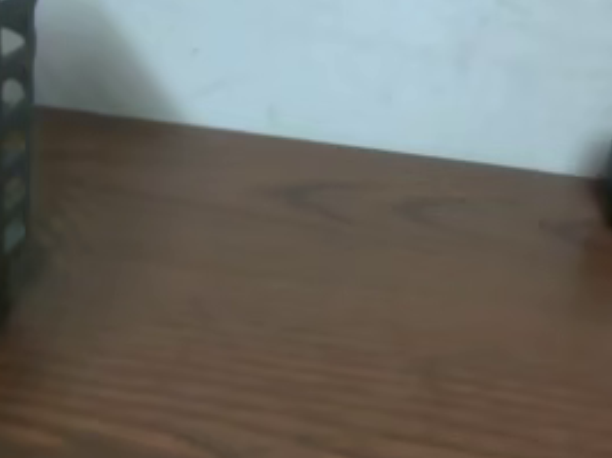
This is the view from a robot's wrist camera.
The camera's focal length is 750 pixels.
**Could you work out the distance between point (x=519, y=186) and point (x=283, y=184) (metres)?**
0.187 m.

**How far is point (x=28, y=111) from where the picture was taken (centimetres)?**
35.2 cm.

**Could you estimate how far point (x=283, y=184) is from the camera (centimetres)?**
53.8 cm.

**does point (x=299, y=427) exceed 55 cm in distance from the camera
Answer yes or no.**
No.

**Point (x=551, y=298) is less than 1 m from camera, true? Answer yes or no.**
Yes.

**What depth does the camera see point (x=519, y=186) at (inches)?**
22.6 in.

